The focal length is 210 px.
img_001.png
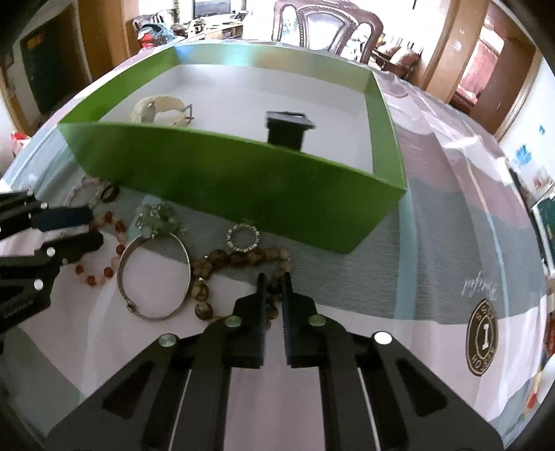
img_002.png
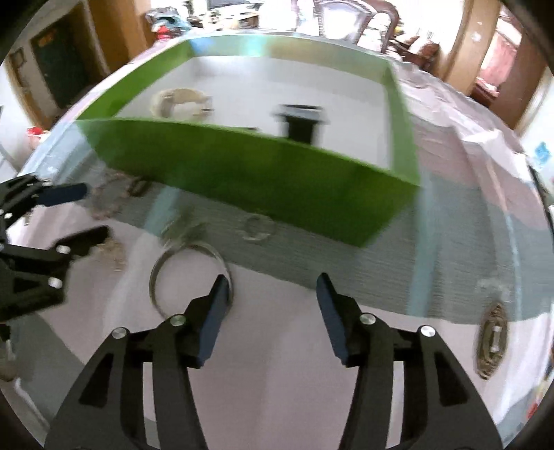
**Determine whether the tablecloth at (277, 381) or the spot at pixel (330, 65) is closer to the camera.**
The tablecloth at (277, 381) is the nearer one.

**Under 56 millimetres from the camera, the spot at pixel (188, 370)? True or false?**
false

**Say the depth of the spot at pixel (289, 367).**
107 millimetres or so.

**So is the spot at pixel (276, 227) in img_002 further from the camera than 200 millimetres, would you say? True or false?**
false

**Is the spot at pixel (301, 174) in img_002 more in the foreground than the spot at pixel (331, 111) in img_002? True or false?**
true

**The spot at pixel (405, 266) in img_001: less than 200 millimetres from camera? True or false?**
true

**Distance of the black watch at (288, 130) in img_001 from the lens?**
I'd estimate 100 millimetres.

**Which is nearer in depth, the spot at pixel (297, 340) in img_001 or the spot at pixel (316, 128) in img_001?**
Closer: the spot at pixel (297, 340) in img_001

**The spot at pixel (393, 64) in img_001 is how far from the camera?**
I'd say 1521 millimetres.

